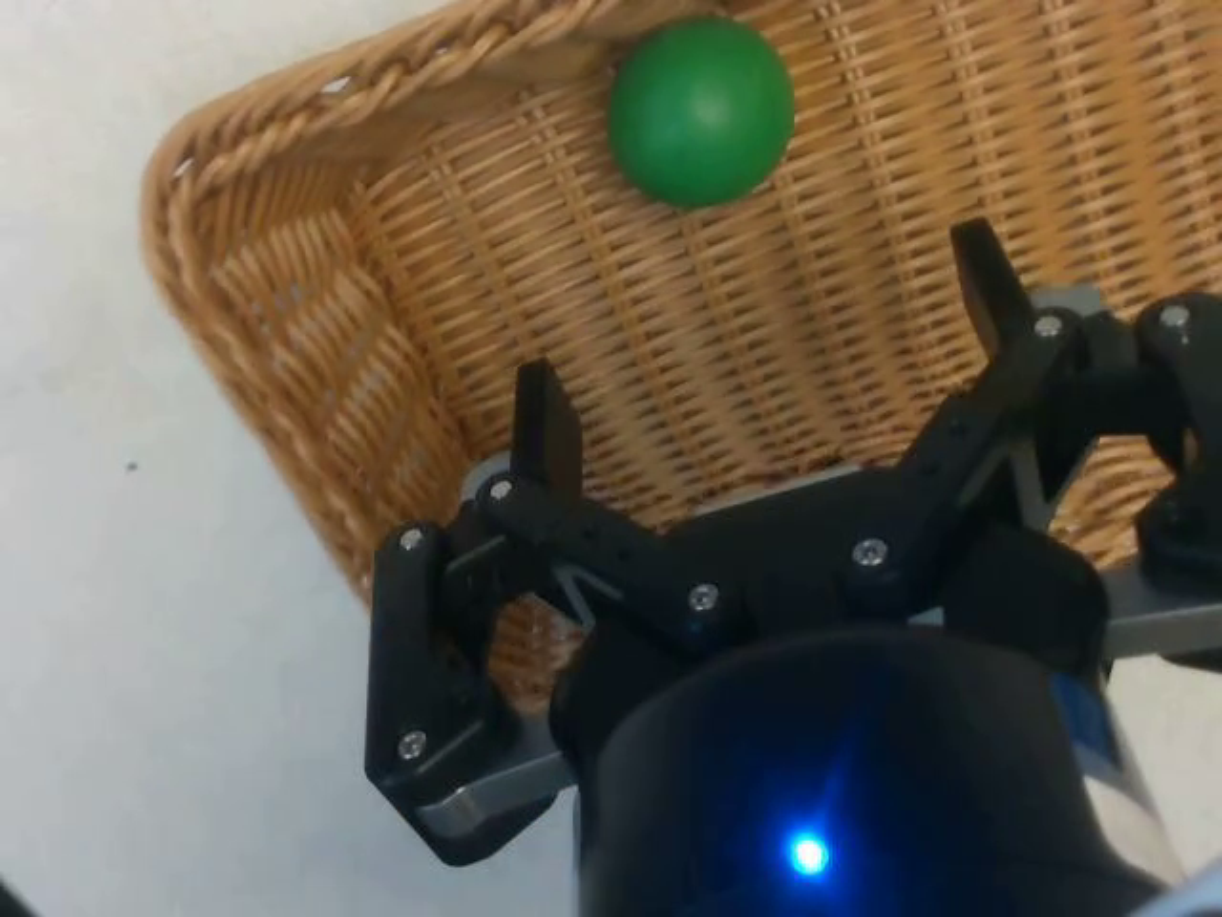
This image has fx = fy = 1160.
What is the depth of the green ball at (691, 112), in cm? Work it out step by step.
Actual size ~ 4.4 cm
Edges: (608, 112), (793, 112)
Size in pixels = 793 - 608 = 185 px
Depth = focal length * actual size / size in pixels = 1160 * 4.4 / 185 = 27.6 cm
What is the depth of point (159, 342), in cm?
35.0
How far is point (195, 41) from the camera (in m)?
0.305
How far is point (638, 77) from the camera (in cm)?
27.1
